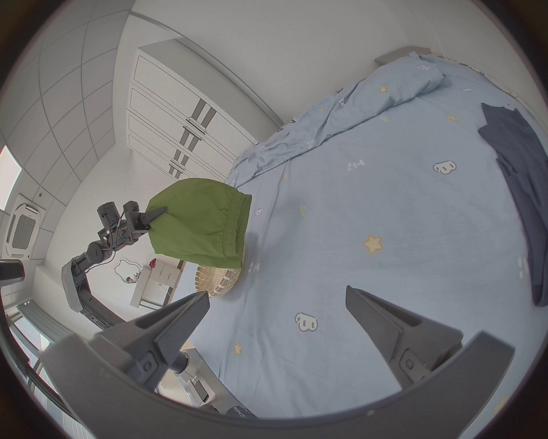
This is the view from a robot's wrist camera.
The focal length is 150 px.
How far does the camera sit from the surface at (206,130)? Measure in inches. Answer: Approx. 48.3 inches
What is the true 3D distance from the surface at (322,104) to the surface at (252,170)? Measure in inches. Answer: Approx. 21.3 inches
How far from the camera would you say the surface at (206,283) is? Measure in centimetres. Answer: Approx. 54.0 centimetres
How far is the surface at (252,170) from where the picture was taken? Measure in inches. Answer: Approx. 34.5 inches
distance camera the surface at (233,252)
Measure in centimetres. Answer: Approx. 35.6 centimetres
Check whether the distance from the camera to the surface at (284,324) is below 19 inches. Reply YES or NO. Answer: YES
